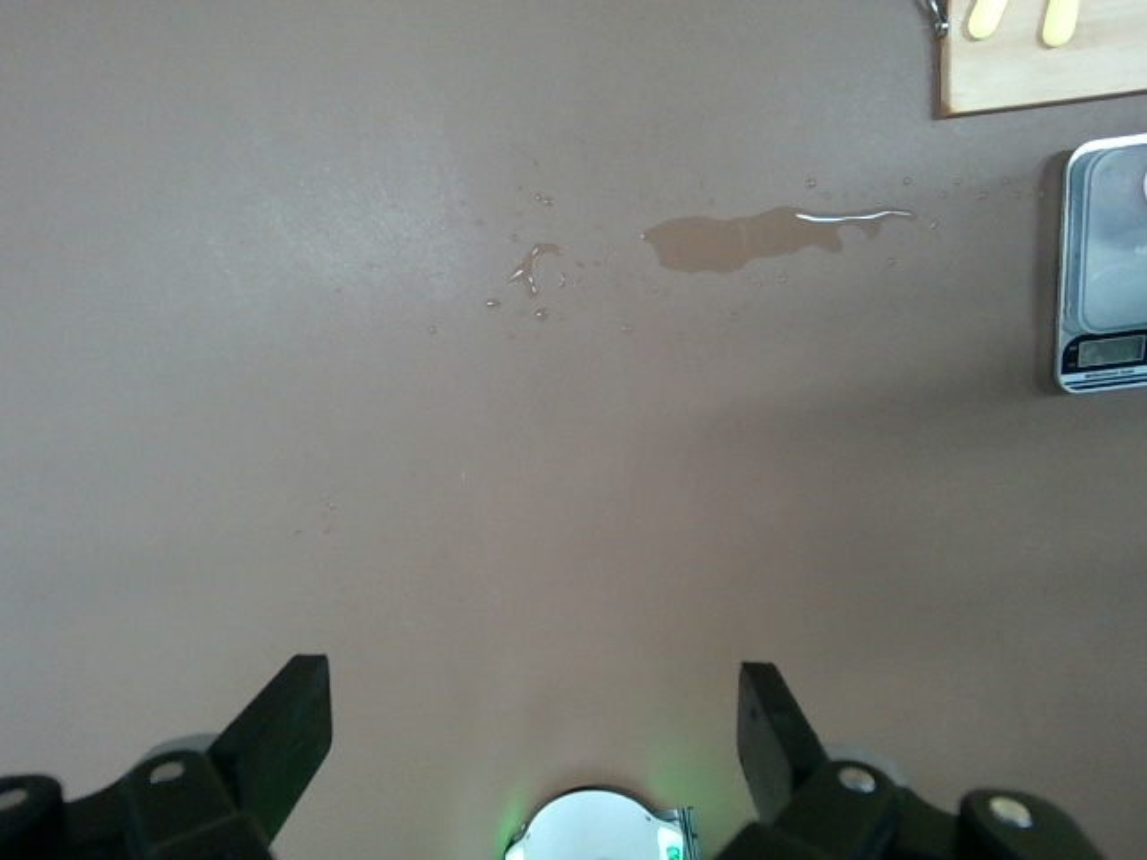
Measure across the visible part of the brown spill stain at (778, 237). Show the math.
Physical span ≈ 3.8 cm
Edges: (775, 209), (780, 255)
Span in the image = √((780 - 775)² + (255 - 209)²) = 46 px
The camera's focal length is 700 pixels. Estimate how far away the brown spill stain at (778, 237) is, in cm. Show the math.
Distance = focal length × physical span / span in the image = 700 × 3.8 / 46 = 57.8 cm
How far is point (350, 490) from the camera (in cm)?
63.9
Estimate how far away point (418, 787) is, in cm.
72.1
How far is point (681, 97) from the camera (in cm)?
55.5
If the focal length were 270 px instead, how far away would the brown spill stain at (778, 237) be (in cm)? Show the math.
Distance = focal length × physical span / span in the image = 270 × 3.8 / 46 = 22.3 cm
